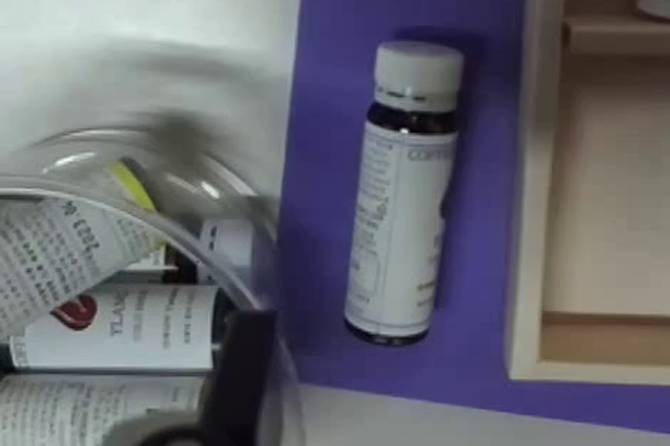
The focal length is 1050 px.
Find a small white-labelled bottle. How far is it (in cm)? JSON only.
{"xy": [412, 133], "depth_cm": 25.7}
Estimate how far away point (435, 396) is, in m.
0.31
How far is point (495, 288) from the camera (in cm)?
29.4
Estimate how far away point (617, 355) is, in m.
0.28
